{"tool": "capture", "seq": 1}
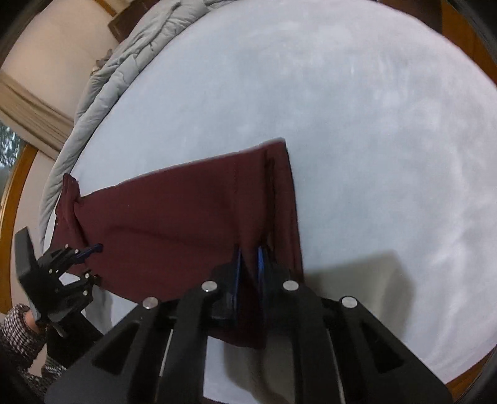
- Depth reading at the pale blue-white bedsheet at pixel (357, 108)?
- Seen from the camera, the pale blue-white bedsheet at pixel (357, 108) lies at a depth of 13.1 centimetres.
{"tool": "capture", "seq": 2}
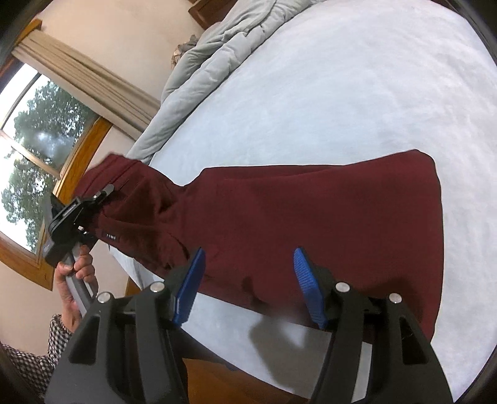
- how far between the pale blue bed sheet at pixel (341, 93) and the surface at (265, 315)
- A string stretched from the pale blue bed sheet at pixel (341, 93) to the surface at (265, 315) would measure 35.1 centimetres.
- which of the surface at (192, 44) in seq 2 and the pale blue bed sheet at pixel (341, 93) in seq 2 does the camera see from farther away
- Of the two, the surface at (192, 44) in seq 2 and the pale blue bed sheet at pixel (341, 93) in seq 2, the farther is the surface at (192, 44) in seq 2.
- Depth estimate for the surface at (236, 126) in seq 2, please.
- From the lens, the surface at (236, 126) in seq 2 is about 43.1 centimetres away.
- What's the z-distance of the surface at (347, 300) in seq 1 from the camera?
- The z-distance from the camera to the surface at (347, 300) in seq 1 is 6.6 centimetres.
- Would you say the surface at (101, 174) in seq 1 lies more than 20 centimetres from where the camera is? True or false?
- true
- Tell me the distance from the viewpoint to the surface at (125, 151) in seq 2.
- Along the camera's viewing axis, the surface at (125, 151) in seq 2 is 123.1 centimetres out.
